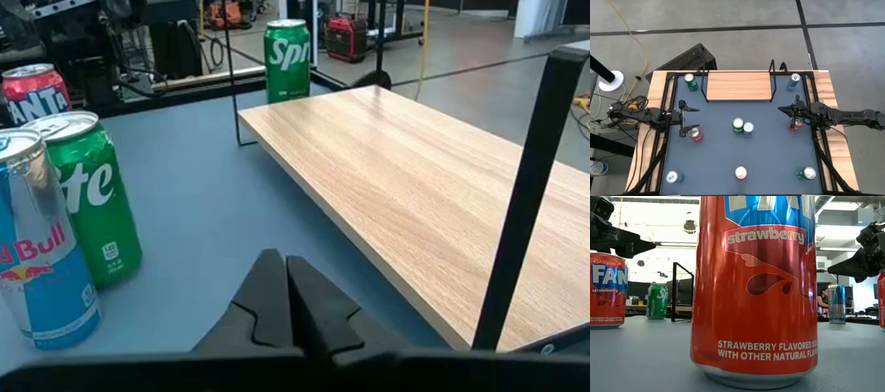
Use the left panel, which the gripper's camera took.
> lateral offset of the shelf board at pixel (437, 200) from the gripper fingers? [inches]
right 4.5
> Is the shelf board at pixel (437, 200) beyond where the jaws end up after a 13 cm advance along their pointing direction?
yes
